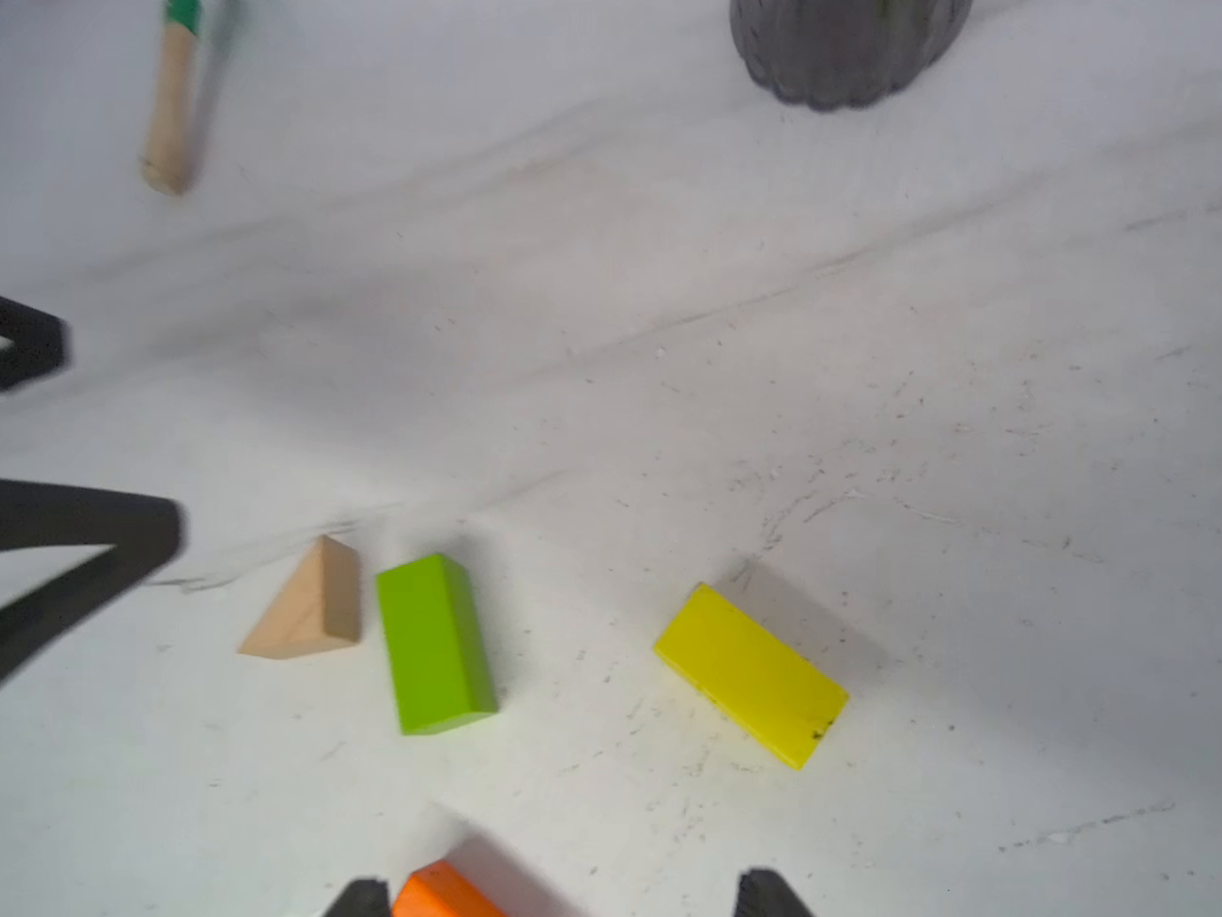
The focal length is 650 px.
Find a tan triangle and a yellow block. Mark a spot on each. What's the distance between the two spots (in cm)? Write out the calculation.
Tan triangle: at (313, 615), depth ~ 26.3 cm
Yellow block: at (731, 660), depth ~ 22.3 cm
Gap in the image plane ~ 15.9 cm
Depth gap = 26.3 - 22.3 = 4.0 cm
Total distance = sqrt(gap in the image plane**2 + depth gap**2) = sqrt(15.9**2 + 4.0**2) = 16.4 cm
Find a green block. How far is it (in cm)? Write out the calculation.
Pixel: (423, 591)
Edges: (414, 561), (451, 727)
Size in the image = sqrt((451 - 414)**2 + (727 - 561)**2) = 170 px
Real size ~ 6.2 cm
Depth = focal length * real size / size in the image = 650 * 6.2 / 170 = 23.7 cm
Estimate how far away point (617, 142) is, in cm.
32.3
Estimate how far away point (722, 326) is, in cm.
28.6
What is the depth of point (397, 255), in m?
0.34
